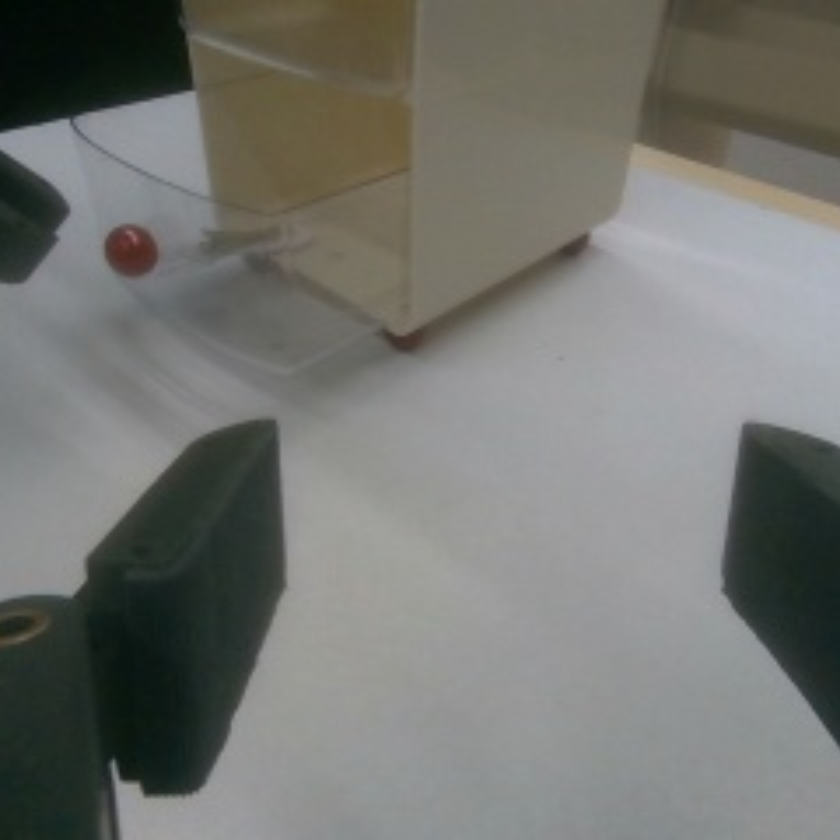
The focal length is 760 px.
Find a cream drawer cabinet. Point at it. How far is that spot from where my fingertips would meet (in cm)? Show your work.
Where the fingertips would meet: at (496, 463), depth ≈ 11.2 cm
Cream drawer cabinet: at (484, 141), depth ≈ 27.4 cm
Forward = object depth - fingertip depth = 27.4 - 11.2 = 16.2 cm
Right of the fingertips ≈ 0.9 cm
Down from the fingertips ≈ -10.6 cm
Total distance = √(forward² + right² + down²) = √(16.2² + 0.9² + (-10.6)²) = 19.4 cm
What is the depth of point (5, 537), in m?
0.225
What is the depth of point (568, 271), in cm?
36.7
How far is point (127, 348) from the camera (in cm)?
30.0
